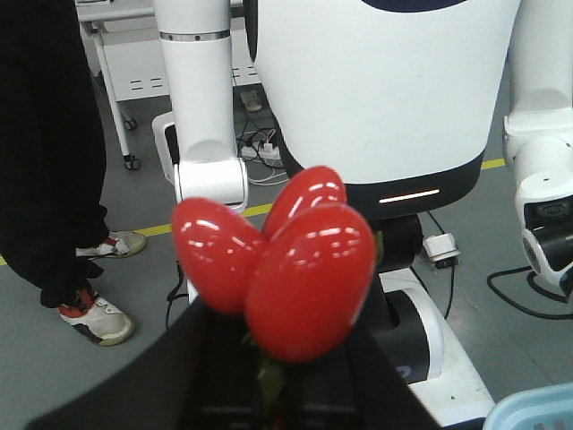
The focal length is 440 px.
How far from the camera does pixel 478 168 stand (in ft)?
1.877

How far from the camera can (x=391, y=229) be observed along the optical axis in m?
0.687

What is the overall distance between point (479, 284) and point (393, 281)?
559mm

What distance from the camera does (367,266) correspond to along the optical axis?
0.079m

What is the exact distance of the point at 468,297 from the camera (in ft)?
4.833

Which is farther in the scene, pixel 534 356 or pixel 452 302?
pixel 452 302

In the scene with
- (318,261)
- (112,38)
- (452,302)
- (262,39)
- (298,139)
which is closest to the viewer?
(318,261)

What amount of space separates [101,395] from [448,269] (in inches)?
65.52

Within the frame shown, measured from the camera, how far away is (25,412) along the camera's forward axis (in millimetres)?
1270

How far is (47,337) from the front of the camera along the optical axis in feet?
4.895

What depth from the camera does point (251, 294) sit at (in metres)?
0.084

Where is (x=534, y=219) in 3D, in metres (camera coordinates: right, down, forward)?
(0.306, 0.028, 0.520)

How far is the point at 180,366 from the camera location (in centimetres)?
8.0

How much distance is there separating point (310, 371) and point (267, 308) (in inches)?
0.64

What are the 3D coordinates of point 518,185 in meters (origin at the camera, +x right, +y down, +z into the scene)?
(0.313, -0.013, 0.566)

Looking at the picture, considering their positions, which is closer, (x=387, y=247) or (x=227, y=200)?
(x=227, y=200)

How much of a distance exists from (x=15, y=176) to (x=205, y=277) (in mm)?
1182

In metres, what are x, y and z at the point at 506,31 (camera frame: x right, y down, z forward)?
(0.251, -0.177, 0.478)

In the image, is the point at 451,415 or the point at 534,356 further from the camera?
the point at 534,356

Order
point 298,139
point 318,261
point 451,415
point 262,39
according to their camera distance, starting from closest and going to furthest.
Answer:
point 318,261, point 262,39, point 298,139, point 451,415

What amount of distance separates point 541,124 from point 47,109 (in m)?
1.073

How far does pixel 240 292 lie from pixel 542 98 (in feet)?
2.130

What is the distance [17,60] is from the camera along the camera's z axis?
3.238 feet
